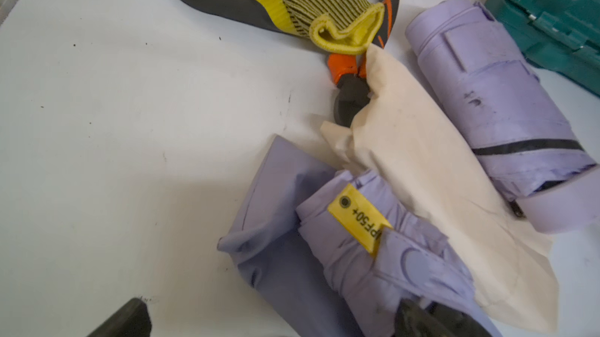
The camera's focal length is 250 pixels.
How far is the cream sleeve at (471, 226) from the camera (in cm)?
13.1
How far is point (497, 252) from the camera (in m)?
0.14
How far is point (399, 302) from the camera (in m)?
0.10
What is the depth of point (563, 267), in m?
0.16
